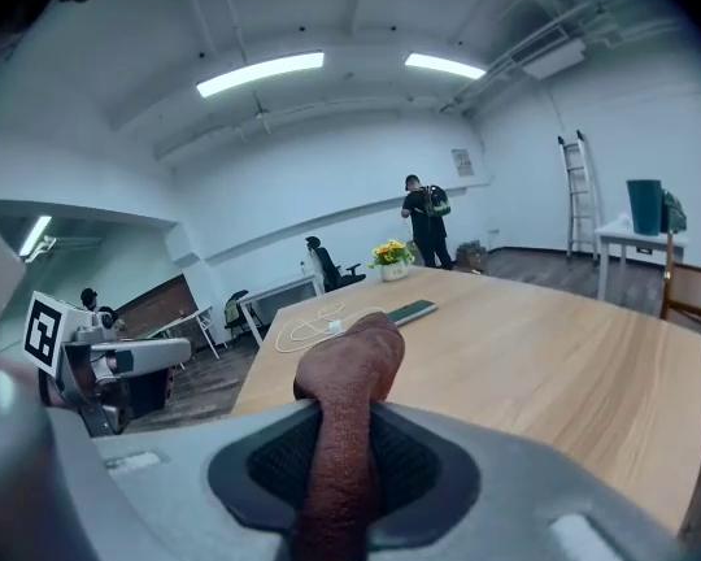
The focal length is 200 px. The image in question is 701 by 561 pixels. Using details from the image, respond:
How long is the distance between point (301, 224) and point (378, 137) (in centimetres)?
193.8

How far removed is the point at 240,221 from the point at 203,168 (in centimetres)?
110.0

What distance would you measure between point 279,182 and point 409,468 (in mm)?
3256

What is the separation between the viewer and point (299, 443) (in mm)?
67

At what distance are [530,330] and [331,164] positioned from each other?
10.608 ft

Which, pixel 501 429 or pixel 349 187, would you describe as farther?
pixel 349 187

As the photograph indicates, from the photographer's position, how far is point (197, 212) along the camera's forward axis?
2.504m

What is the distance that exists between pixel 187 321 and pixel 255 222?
194.2 centimetres

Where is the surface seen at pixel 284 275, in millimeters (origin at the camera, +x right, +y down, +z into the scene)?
(-1010, -80, 2948)

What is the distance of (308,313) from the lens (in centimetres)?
78.6

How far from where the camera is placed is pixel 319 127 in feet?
8.912

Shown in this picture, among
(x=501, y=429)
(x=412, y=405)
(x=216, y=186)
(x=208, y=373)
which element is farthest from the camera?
(x=216, y=186)

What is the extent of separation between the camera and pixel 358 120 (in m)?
2.820

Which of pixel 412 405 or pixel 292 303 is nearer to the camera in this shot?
pixel 412 405

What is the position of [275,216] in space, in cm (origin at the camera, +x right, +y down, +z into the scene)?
(-109.7, -96.7, 277.3)

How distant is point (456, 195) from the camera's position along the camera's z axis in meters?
3.331

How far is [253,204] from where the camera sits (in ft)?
8.800

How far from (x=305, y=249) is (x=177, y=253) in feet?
6.429

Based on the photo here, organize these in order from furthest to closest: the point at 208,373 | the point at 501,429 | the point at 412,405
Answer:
the point at 208,373, the point at 412,405, the point at 501,429

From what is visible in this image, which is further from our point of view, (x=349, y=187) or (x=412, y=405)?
(x=349, y=187)

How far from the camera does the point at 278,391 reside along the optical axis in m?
0.333

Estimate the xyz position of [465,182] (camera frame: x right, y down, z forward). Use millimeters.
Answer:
(2195, -1928, 3338)

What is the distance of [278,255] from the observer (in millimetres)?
2894
